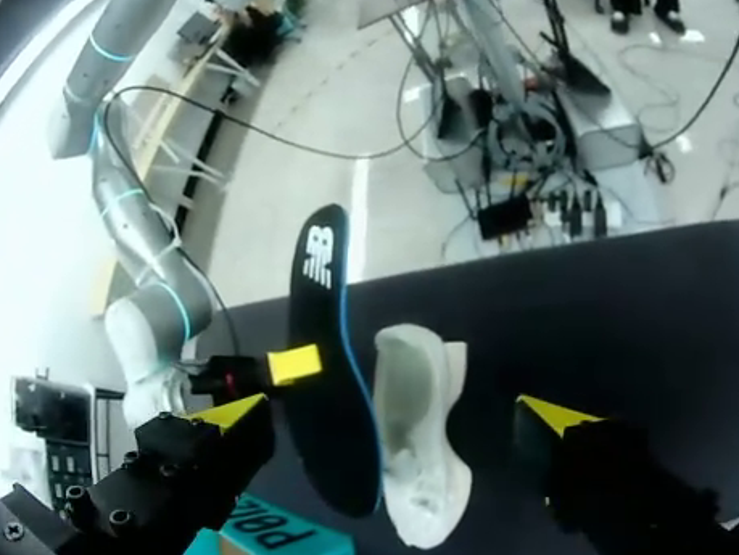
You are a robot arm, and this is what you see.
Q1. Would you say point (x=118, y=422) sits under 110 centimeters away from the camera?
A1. No.

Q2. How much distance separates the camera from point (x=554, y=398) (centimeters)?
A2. Approximately 34.0 centimeters.

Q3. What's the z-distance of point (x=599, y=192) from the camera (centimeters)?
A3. It's roughly 92.3 centimeters from the lens.

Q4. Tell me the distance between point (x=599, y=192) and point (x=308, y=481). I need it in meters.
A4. ~1.160 meters

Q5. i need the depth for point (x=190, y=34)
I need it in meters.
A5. The depth is 2.800 meters.

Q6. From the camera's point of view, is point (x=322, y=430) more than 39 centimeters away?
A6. No.

